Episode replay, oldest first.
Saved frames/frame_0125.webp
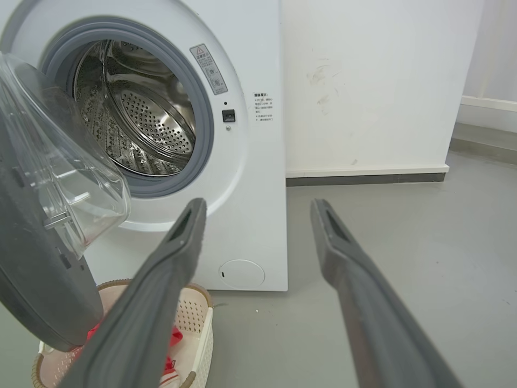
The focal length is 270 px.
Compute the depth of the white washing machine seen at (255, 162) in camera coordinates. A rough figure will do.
Estimated at 0.51 metres.

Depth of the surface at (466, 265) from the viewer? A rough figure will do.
It's 0.76 metres away.

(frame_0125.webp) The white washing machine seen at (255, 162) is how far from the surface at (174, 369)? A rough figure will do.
Looks like 0.45 metres.

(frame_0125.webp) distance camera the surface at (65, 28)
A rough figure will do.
Maybe 0.43 metres.

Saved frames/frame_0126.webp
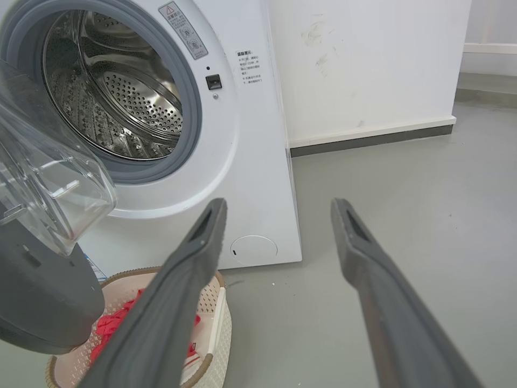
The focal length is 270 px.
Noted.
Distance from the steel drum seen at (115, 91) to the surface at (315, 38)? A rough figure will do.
I'd say 0.67 metres.

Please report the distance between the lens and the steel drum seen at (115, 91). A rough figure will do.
0.84 metres, roughly.

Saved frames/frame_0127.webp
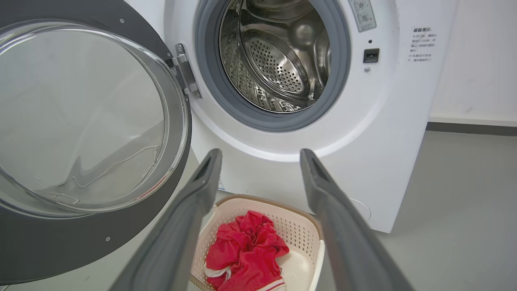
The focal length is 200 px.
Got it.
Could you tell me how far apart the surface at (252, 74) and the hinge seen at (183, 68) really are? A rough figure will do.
Around 0.40 metres, point to point.

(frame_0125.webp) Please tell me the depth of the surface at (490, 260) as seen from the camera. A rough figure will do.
0.77 metres or so.

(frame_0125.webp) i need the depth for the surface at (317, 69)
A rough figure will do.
I'd say 0.96 metres.

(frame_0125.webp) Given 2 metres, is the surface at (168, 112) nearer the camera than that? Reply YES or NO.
YES

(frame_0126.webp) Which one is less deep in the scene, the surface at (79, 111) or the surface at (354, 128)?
That would be the surface at (79, 111).

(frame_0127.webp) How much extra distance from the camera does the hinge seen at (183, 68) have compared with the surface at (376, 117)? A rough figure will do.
My estimate is 0.14 metres.

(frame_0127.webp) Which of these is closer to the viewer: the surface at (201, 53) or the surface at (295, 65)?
the surface at (201, 53)

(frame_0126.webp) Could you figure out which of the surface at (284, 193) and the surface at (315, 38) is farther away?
Looks like the surface at (315, 38).

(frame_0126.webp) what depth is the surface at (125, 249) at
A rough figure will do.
Estimated at 0.68 metres.

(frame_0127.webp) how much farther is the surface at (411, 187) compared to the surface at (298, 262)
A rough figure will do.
Close to 0.13 metres.

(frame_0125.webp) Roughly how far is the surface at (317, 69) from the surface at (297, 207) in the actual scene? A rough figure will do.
Close to 0.52 metres.

